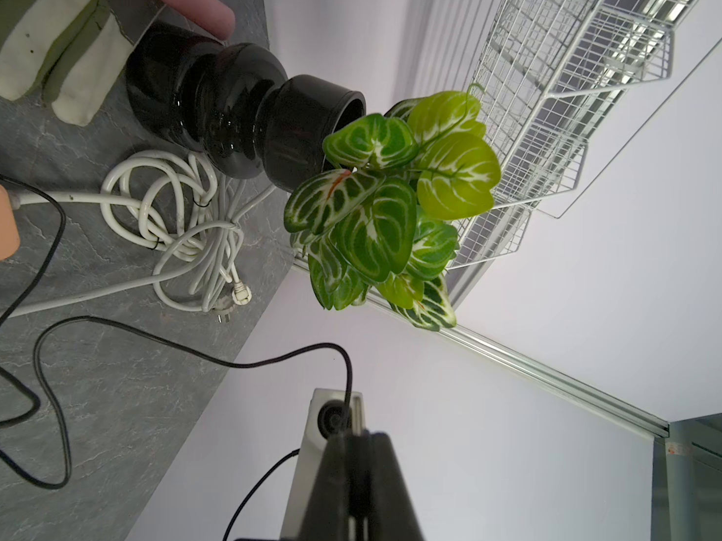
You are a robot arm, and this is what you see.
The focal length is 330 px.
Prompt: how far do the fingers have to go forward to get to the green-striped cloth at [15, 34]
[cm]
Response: 15.9 centimetres.

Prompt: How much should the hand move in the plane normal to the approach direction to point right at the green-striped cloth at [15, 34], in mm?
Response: Left: 188 millimetres, up: 112 millimetres.

